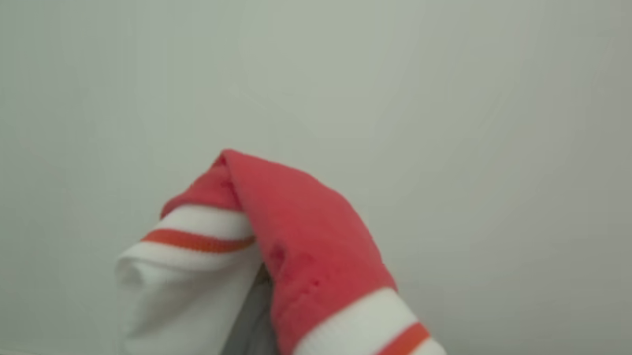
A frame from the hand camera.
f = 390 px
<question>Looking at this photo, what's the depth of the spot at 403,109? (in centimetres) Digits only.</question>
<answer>62</answer>
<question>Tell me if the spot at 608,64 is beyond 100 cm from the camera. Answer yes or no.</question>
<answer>No.</answer>
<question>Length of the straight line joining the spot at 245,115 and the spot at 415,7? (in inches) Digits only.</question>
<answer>12</answer>
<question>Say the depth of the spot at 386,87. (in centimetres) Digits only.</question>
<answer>61</answer>
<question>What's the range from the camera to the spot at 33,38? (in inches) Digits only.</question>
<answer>24</answer>
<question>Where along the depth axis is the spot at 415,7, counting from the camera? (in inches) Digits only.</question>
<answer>23</answer>
